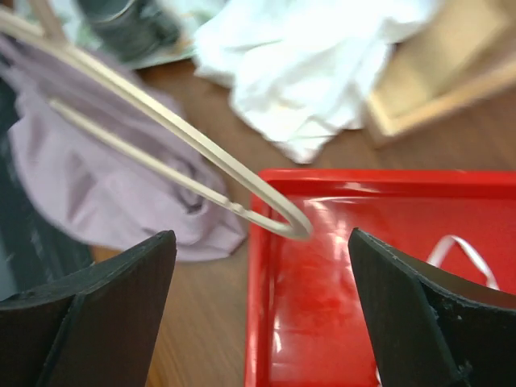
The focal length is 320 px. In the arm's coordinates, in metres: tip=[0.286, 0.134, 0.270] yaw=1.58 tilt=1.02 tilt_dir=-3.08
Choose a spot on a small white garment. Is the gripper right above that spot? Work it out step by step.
Small white garment: at (301, 62)
Where the gripper would land: (279, 240)
Error right in the image ≈ 0.028 m
Error up in the image ≈ 0.196 m
Image right, in the arm's axes = (cos(yaw), sin(yaw)) = (cos(1.58), sin(1.58)) = (-0.009, 1.000)
Image up, in the arm's axes = (-sin(yaw), cos(yaw)) = (-1.000, -0.009)
Move = error right × image right + error up × image up = 0.028 × (-0.009, 1.000) + 0.196 × (-1.000, -0.009) = (-0.196, 0.026) m
Goal = tip + move = (0.286, 0.134) + (-0.196, 0.026) = (0.090, 0.160) m
Length of the move = √((-0.196)² + 0.026²) = 0.198 m
Lined up (within 0.02 m)? 0.198 ≥ 0.02, so no
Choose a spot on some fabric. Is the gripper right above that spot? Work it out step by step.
Fabric: at (93, 193)
Where the gripper would land: (279, 240)
Error right in the image ≈ -0.240 m
Error up in the image ≈ 0.059 m
Image right, in the arm's axes = (cos(yaw), sin(yaw)) = (cos(1.58), sin(1.58)) = (-0.009, 1.000)
Image up, in the arm's axes = (-sin(yaw), cos(yaw)) = (-1.000, -0.009)
Move = error right × image right + error up × image up = -0.240 × (-0.009, 1.000) + 0.059 × (-1.000, -0.009) = (-0.057, -0.241) m
Goal = tip + move = (0.286, 0.134) + (-0.057, -0.241) = (0.229, -0.107) m
Length of the move = √((-0.057)² + (-0.241)²) = 0.248 m
Lined up (within 0.02 m)? 0.248 ≥ 0.02, so no
